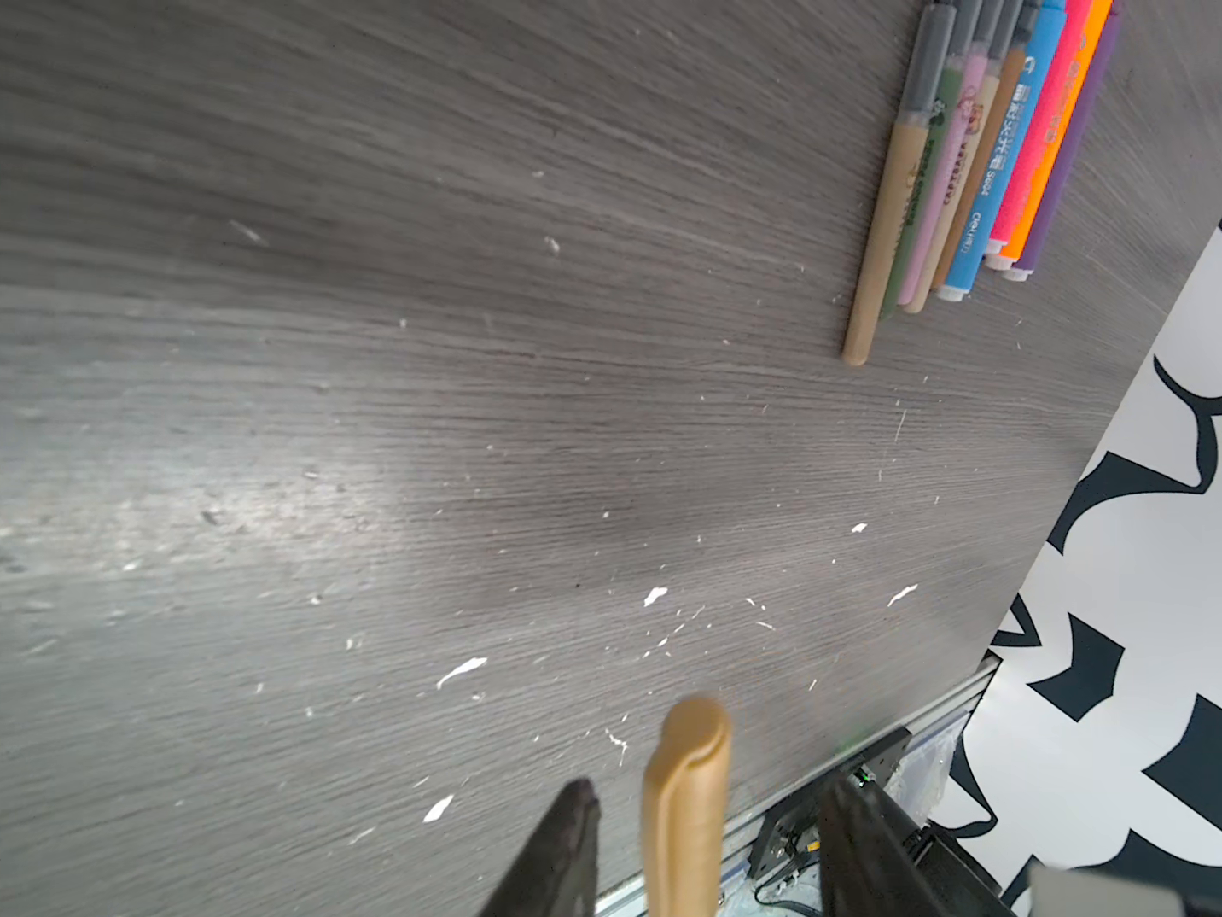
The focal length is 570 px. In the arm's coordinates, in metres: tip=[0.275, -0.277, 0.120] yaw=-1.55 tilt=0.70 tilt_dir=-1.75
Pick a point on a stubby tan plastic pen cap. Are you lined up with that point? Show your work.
Stubby tan plastic pen cap: pixel (686, 777)
Where the gripper would land if lowered vertically: (688, 802)
Gap right in the image: about 0.000 m
Gap up in the image: about 0.006 m
Image right, in the arm's axes = (cos(yaw), sin(yaw)) = (cos(-1.55), sin(-1.55)) = (0.021, -1.000)
Image up, in the arm's axes = (-sin(yaw), cos(yaw)) = (1.000, 0.021)
Move = gap right * image right + gap up * image up = 0.000 * (0.021, -1.000) + 0.006 * (1.000, 0.021) = (0.006, 0.000) m
New position = tip + move = (0.275, -0.277) + (0.006, 0.000) = (0.281, -0.277) m
Distance to move = sqrt(0.006^2 + 0.000^2) = 0.006 m
Lined up (within 0.02 m)? 0.006 < 0.02, so yes
